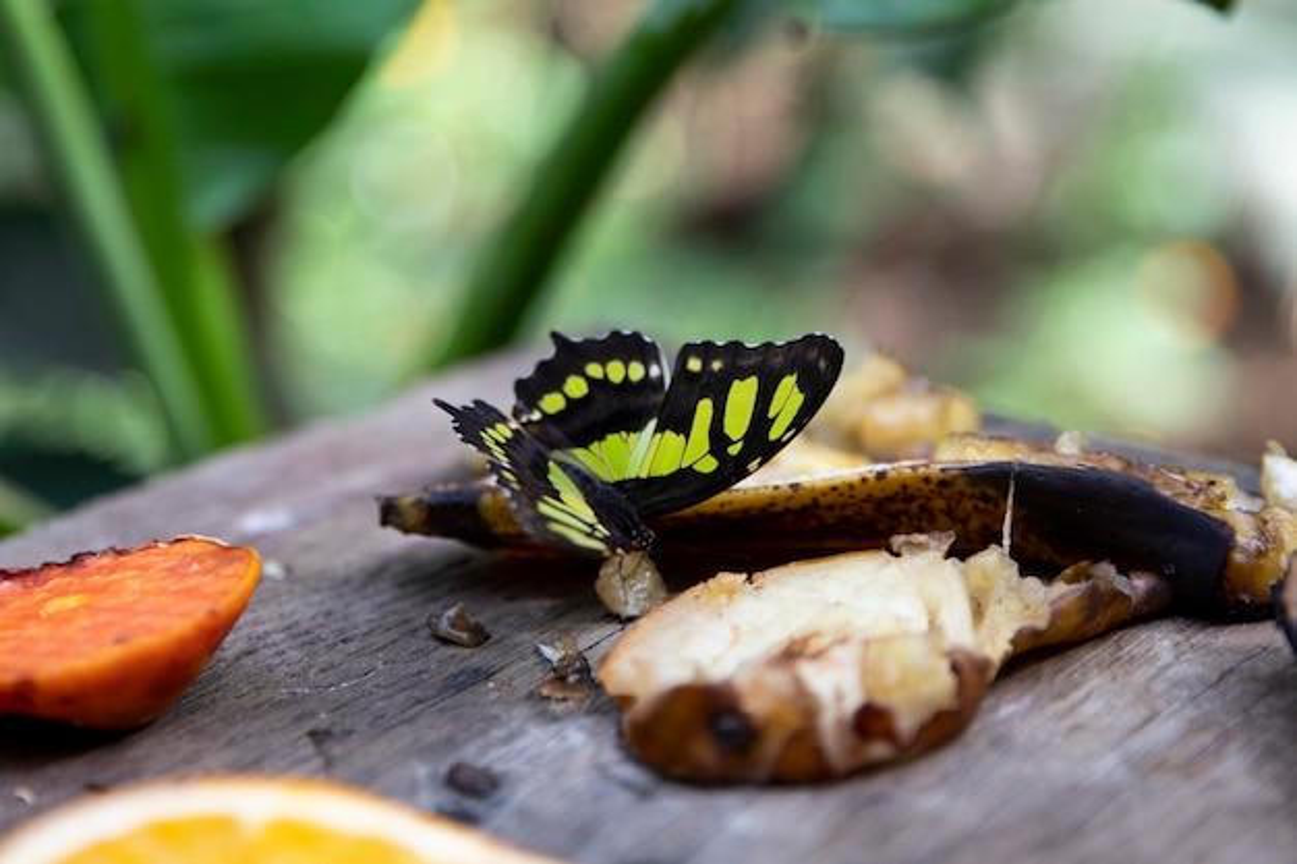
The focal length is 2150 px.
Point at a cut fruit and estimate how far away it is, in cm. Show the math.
Position in the image: (819, 664)
Edge pixels: (624, 709), (1047, 606)
Size in the image = sqrt((1047 - 624)^2 + (709 - 606)^2) = 435 px
Physical size: about 7.3 cm
Depth = focal length * physical size / size in the image = 2150 * 7.3 / 435 = 36.1 cm
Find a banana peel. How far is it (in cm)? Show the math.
Position in the image: (964, 504)
Edge pixels: (380, 504), (1293, 529)
Size in the image = sqrt((1293 - 380)^2 + (529 - 504)^2) = 913 px
Physical size: about 17.2 cm
Depth = focal length * physical size / size in the image = 2150 * 17.2 / 913 = 40.5 cm
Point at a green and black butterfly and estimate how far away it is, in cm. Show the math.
Position in the image: (641, 432)
Edge pixels: (492, 469), (840, 369)
Size in the image = sqrt((840 - 492)^2 + (469 - 369)^2) = 362 px
Physical size: about 6.9 cm
Depth = focal length * physical size / size in the image = 2150 * 6.9 / 362 = 41.0 cm
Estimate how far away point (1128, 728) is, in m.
0.365
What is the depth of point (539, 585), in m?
0.437
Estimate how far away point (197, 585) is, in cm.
38.4
